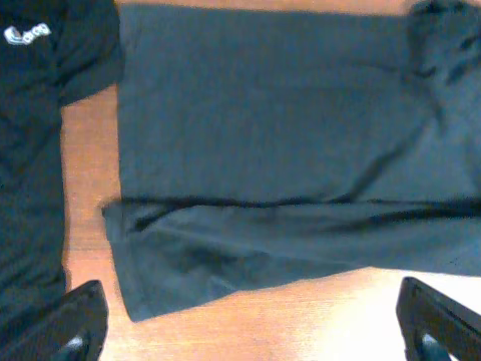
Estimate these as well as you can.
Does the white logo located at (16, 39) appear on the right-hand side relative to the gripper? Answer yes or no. no
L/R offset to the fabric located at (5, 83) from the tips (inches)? 10.7 inches to the left
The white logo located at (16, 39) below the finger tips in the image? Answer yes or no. no
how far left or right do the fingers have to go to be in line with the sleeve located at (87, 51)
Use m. 0.190 meters to the left
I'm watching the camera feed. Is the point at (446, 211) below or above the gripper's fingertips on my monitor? above
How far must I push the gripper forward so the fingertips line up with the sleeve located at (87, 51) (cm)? 32.5 centimeters
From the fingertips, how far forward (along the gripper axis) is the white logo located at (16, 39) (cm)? 31.9 centimeters
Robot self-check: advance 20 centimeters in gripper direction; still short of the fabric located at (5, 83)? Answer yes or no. yes
